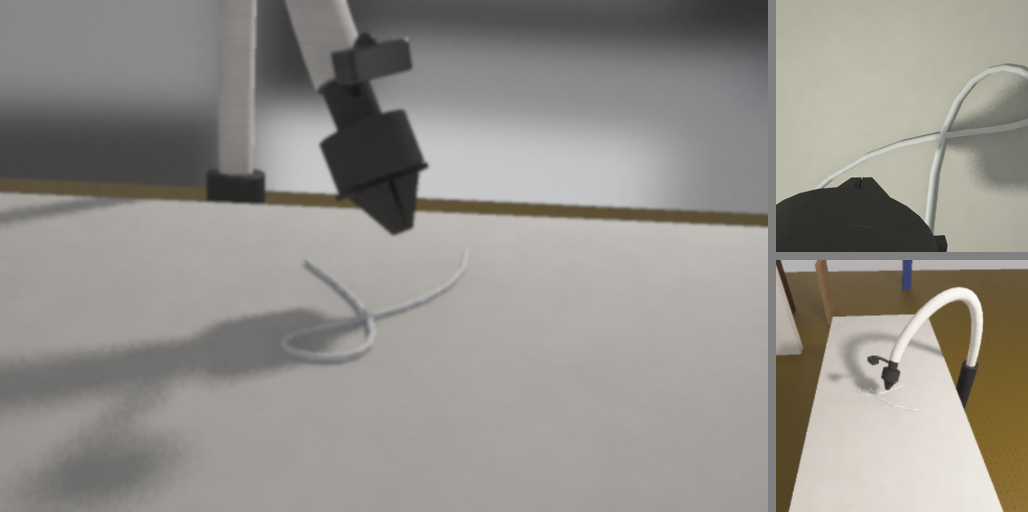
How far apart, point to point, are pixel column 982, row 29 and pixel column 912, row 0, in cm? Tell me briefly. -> The distance of pixel column 982, row 29 from pixel column 912, row 0 is about 7.6 centimetres.
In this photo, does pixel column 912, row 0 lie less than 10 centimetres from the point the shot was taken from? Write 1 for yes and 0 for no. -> 0
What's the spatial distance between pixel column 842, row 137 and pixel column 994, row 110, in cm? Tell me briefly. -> Pixel column 842, row 137 and pixel column 994, row 110 sit about 15.0 centimetres from each other.
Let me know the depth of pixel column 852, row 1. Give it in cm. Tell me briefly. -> In camera coordinates, pixel column 852, row 1 has a depth of 21.8 centimetres.
